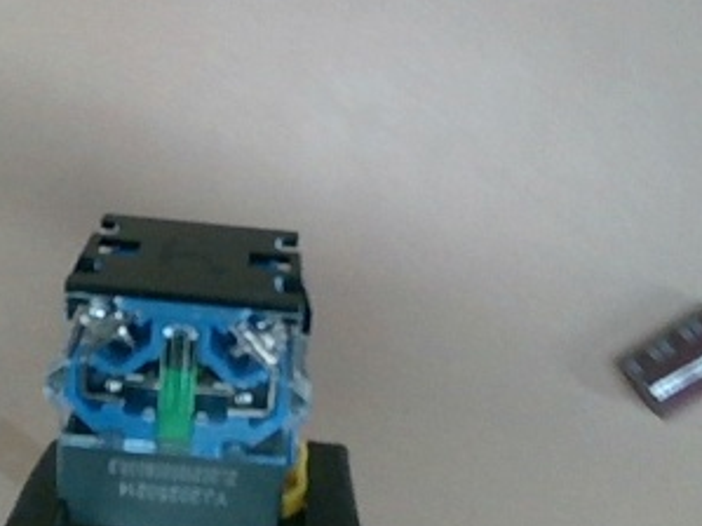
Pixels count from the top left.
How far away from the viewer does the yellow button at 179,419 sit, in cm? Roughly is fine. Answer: About 13 centimetres.
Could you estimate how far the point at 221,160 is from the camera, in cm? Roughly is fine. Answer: About 42 centimetres.
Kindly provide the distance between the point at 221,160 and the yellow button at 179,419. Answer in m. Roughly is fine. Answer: About 0.30 metres.
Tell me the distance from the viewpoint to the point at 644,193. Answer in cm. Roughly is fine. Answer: About 43 centimetres.
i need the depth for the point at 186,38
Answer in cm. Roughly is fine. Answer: About 41 centimetres.
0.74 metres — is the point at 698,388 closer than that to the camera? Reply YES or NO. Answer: YES.
